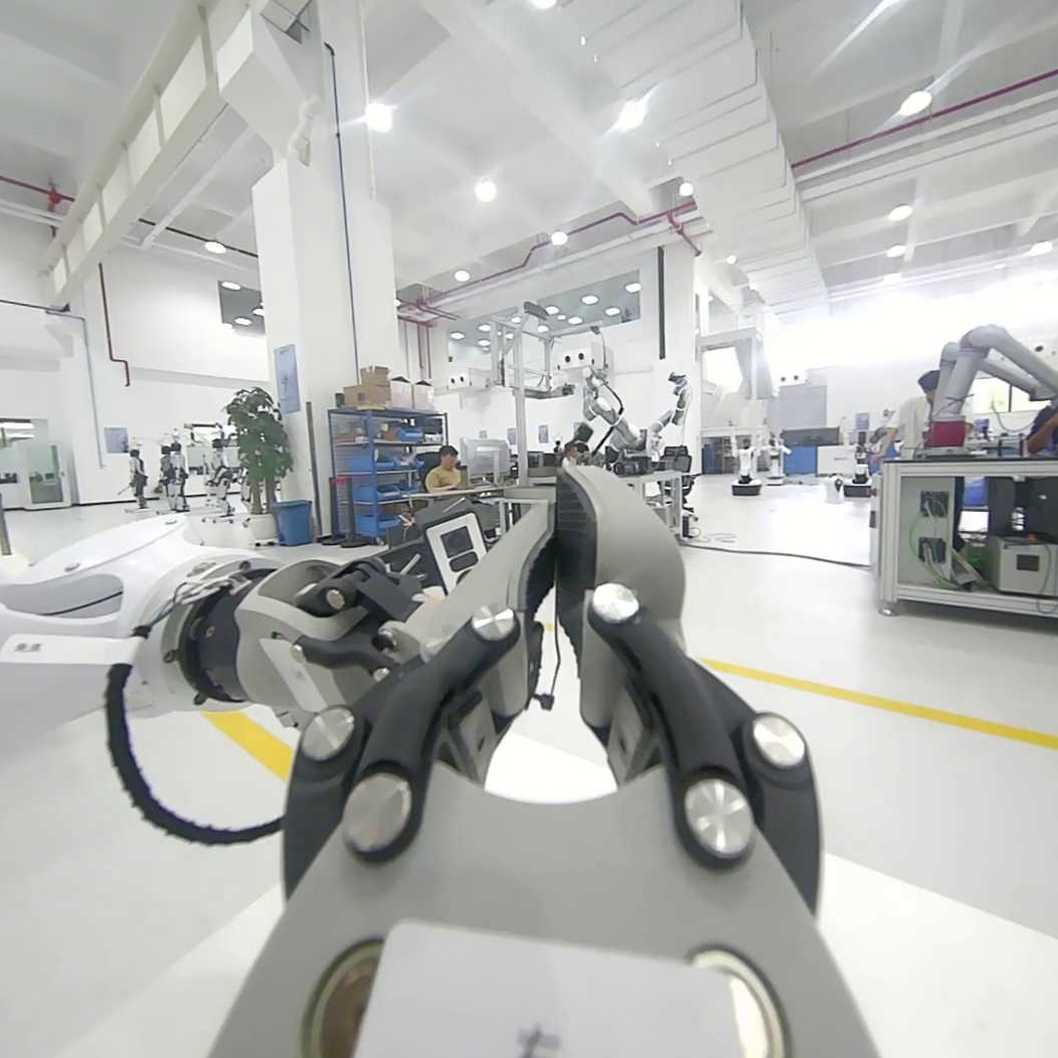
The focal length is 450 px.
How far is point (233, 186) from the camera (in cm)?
590.3
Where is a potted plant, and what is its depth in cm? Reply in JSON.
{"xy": [266, 459], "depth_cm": 506.5}
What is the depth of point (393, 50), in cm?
465.2
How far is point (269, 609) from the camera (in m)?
0.17
